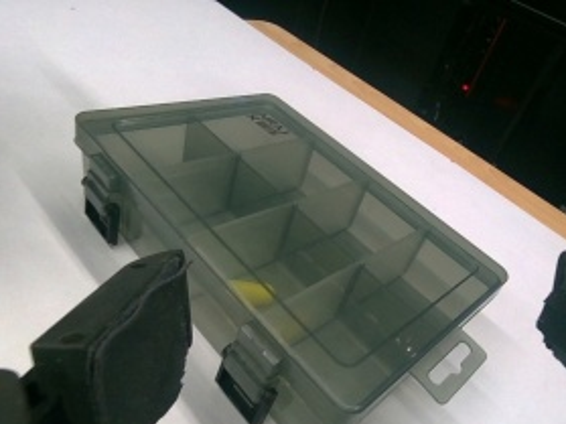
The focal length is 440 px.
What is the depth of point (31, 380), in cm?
6.2
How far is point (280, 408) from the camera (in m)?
0.17
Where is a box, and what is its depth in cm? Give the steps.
Location: (341, 285)
Opposite edges: (77, 117), (446, 399)
Apparent size = sqrt((446 - 77)^2 + (399 - 117)^2) = 464 px
Actual size ≈ 21.6 cm
Depth = focal length * actual size / apparent size = 440 * 21.6 / 464 = 20.5 cm
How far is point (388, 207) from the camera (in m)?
0.26
